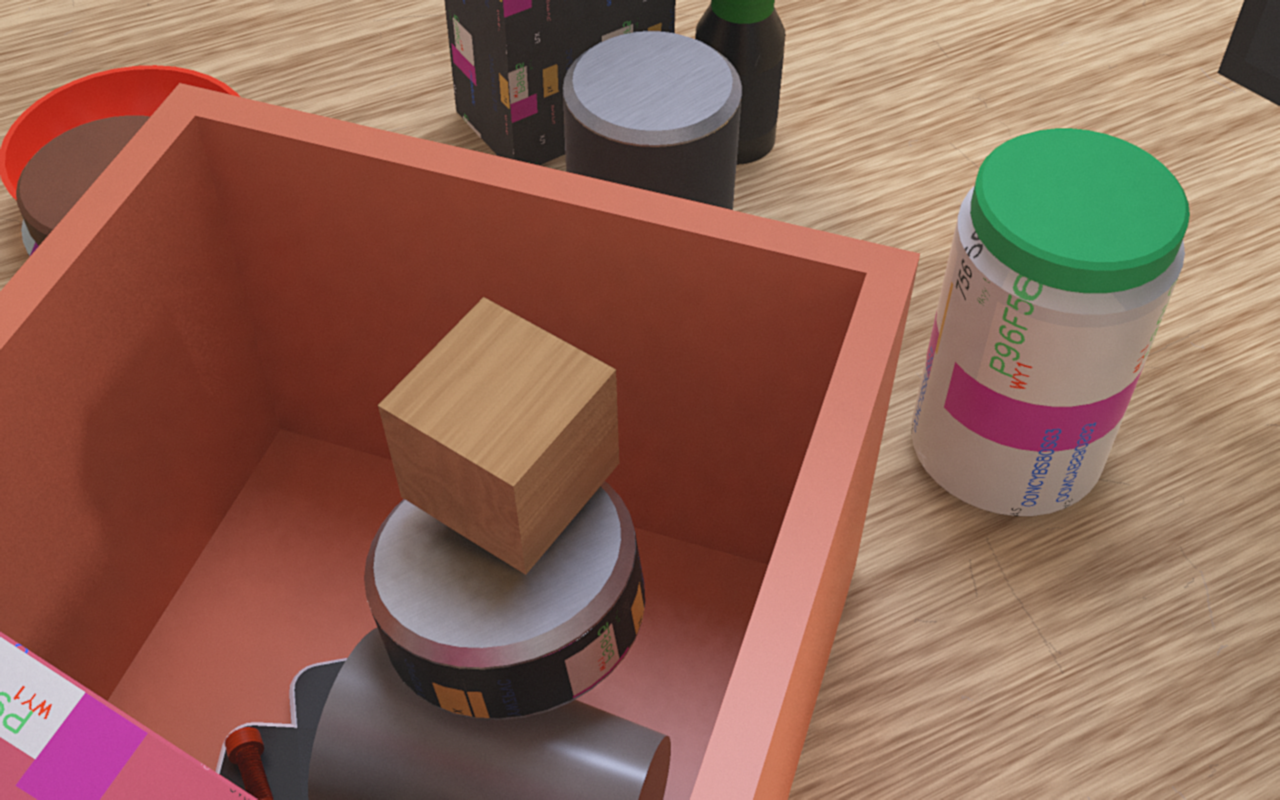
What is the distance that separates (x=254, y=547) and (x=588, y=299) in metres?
0.18

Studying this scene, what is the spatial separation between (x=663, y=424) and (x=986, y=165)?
148 millimetres

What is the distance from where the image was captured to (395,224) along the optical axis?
1.696 ft

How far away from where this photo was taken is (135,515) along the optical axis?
538mm

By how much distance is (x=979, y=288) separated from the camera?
1.757 ft

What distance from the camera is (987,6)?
84.3 centimetres

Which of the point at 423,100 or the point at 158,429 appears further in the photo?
the point at 423,100

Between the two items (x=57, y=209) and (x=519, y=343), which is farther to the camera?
(x=57, y=209)

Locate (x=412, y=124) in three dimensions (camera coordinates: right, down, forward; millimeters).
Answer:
(-117, -141, 772)

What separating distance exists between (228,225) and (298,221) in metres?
0.03

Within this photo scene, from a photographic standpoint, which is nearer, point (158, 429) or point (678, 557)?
point (158, 429)

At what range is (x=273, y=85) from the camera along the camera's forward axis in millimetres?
792

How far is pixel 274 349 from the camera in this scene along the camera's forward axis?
23.42 inches

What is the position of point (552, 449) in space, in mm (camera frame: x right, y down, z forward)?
(-25, 14, 425)

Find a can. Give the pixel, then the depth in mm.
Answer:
[505, 615], 443 mm

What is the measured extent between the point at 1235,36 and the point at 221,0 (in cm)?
53.7

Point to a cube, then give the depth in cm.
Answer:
(503, 433), 42.5 cm

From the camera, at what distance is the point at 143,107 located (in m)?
0.74

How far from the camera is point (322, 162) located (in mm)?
506
